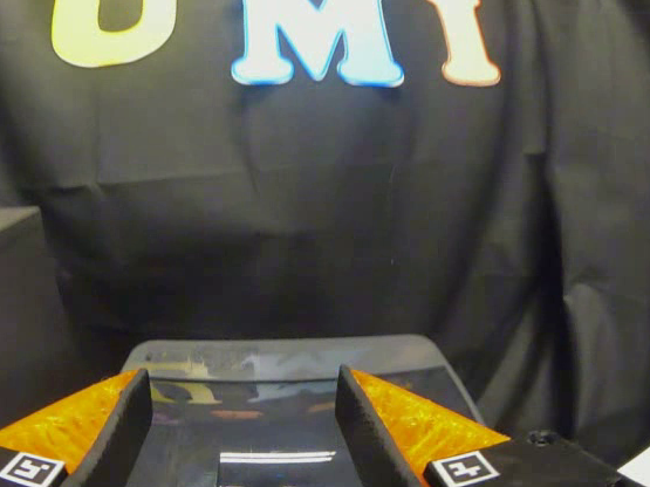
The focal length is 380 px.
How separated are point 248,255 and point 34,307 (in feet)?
1.642

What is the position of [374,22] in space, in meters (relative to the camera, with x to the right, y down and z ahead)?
(0.125, -0.507, 0.657)

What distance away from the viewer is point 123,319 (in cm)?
75.3

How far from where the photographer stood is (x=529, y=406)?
2.803 ft

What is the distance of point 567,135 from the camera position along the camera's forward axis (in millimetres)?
753

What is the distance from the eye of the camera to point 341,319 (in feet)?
2.753

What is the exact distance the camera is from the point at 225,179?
2.315 ft

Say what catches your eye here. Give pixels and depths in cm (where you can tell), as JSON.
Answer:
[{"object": "black cloth booth wall", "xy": [243, 198], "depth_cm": 71.8}, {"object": "washing machine", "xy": [253, 481]}]

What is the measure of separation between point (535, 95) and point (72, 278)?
1.196m

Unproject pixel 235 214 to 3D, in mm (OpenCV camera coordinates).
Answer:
(-170, -63, 721)

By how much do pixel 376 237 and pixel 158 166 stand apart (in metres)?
0.471

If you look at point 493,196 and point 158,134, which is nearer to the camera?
point 158,134

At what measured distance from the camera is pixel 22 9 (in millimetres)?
491

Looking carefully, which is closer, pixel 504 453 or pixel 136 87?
pixel 504 453

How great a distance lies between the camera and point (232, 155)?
698 mm

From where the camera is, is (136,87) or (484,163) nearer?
(136,87)

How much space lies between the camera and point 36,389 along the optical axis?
9.84 inches

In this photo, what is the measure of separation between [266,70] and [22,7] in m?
0.617
